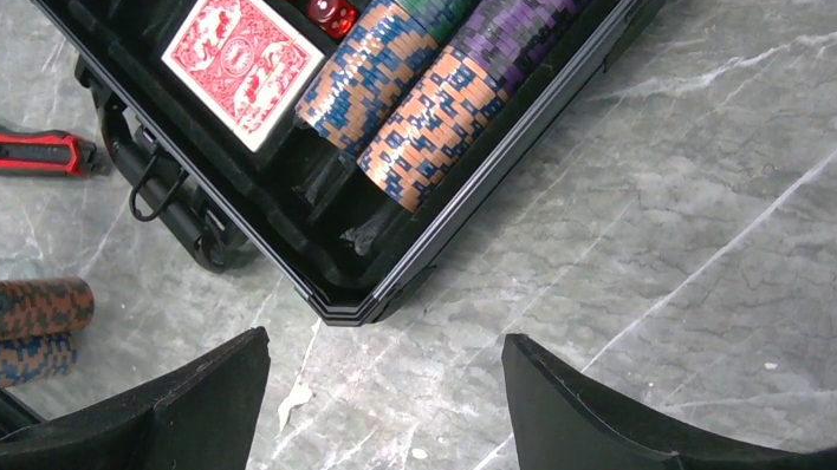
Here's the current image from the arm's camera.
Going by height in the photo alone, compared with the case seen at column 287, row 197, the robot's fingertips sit lower.
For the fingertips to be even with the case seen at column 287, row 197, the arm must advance 128 mm.
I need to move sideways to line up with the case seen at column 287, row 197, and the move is 56 mm to the left.
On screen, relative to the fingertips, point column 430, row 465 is lower.
